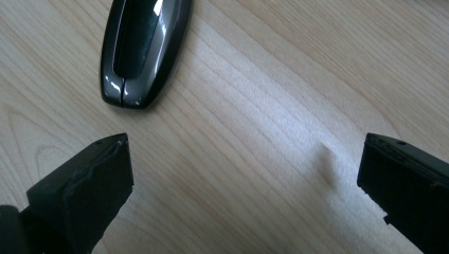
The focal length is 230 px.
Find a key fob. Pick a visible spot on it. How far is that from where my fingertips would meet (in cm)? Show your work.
Where the fingertips would meet: at (242, 140), depth ~ 11.2 cm
Key fob: at (143, 50), depth ~ 11.1 cm
Ahead = object depth - fingertip depth = 11.1 - 11.2 = -0.1 cm
Right of the fingertips ~ -4.8 cm
Down from the fingertips ~ -4.4 cm
Straight-line distance = sqrt(ahead**2 + right**2 + down**2) = sqrt((-0.1)**2 + (-4.8)**2 + (-4.4)**2) = 6.5 cm
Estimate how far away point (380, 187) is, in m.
0.076
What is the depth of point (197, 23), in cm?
13.0
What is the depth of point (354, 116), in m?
0.116
